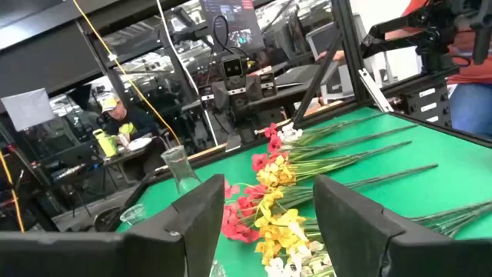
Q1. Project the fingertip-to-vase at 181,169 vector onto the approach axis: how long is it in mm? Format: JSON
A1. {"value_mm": 336}

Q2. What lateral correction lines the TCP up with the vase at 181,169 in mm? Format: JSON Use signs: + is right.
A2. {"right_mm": -141}

